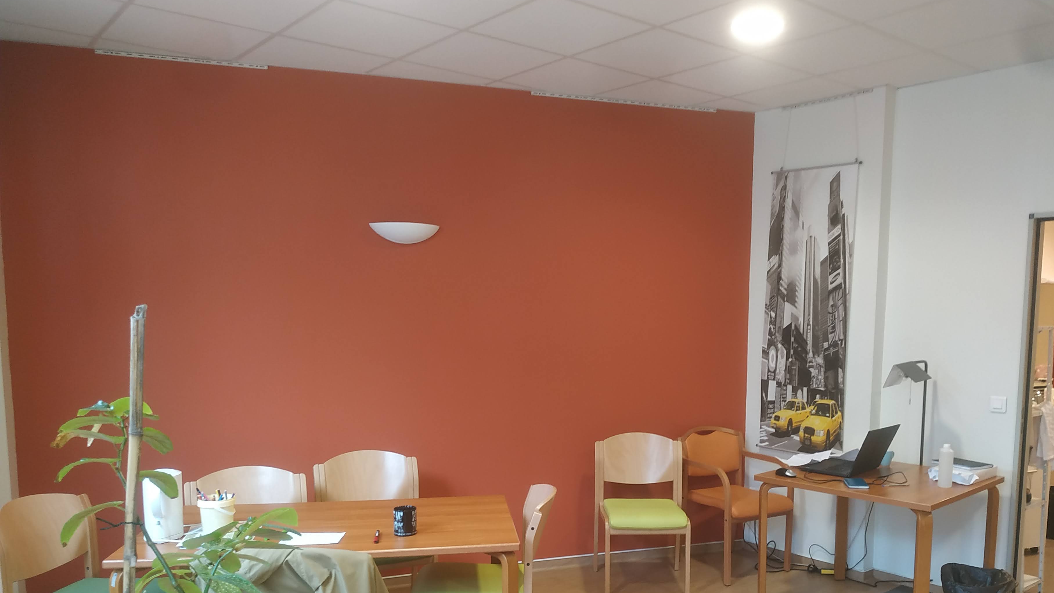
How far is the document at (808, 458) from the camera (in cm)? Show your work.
Edge pixels: (784, 463), (833, 450)
Actual size ≈ 27.9 cm
Apparent size = sqrt((833 - 784)^2 + (463 - 450)^2) = 51 px
Focal length ≈ 800 px
Depth = focal length * actual size / apparent size = 800 * 27.9 / 51 = 437.6 cm
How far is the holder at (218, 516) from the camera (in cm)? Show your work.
Edge pixels: (196, 503), (235, 503)
Actual size ≈ 14.3 cm
Apparent size = 235 - 196 = 39 px
Depth = focal length * actual size / apparent size = 800 * 14.3 / 39 = 293.3 cm
